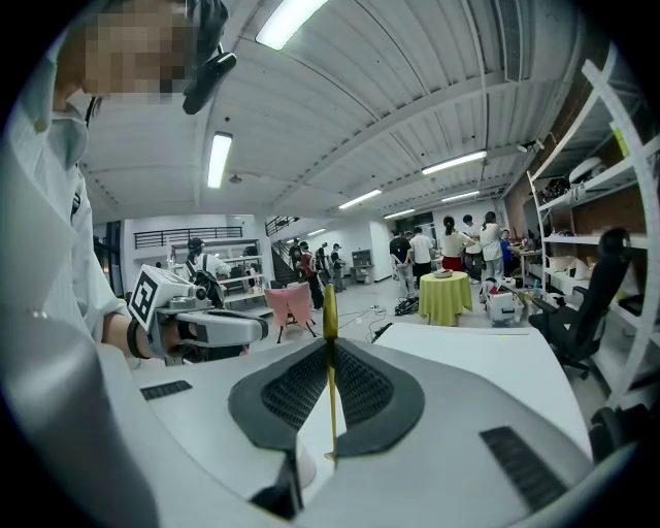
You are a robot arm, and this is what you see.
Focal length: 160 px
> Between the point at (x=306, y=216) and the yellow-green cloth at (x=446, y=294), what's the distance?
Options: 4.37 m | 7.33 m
4.37 m
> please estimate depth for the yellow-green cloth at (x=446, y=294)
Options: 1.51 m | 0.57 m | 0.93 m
1.51 m
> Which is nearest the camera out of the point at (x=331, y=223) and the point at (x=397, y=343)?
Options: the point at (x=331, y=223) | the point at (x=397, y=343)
the point at (x=397, y=343)
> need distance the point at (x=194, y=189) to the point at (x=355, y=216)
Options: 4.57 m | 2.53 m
4.57 m
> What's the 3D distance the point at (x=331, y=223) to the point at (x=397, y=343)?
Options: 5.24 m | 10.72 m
5.24 m
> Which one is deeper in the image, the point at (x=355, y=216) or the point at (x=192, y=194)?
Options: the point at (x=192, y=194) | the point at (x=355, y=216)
the point at (x=355, y=216)
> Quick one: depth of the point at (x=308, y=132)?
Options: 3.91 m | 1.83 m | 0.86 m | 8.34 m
1.83 m
